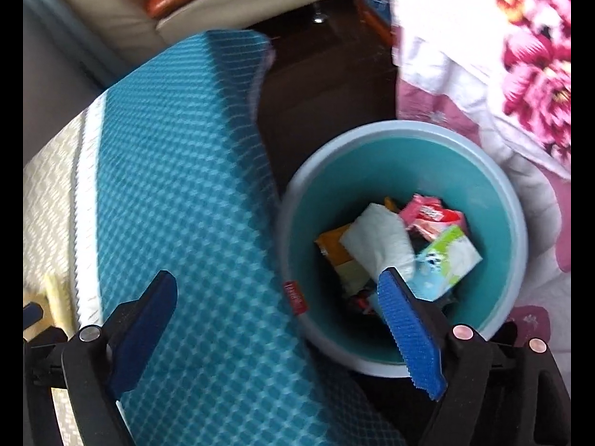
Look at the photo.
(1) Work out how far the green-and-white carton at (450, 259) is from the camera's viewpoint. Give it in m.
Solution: 0.274
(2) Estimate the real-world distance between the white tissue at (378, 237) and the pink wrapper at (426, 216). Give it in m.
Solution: 0.064
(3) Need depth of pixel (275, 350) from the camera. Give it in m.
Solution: 0.187
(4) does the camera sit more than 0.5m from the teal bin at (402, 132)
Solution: no
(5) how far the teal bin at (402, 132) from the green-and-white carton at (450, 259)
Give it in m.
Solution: 0.139
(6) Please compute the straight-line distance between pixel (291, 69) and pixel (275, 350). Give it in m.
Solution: 1.054
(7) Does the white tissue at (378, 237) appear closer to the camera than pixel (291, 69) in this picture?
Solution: yes
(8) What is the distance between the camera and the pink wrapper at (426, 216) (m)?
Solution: 0.328
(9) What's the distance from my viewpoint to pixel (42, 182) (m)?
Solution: 0.361
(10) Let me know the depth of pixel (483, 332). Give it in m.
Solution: 0.195
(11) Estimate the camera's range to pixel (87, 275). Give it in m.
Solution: 0.259
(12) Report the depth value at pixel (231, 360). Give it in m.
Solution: 0.192
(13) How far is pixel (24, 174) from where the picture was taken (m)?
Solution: 0.407
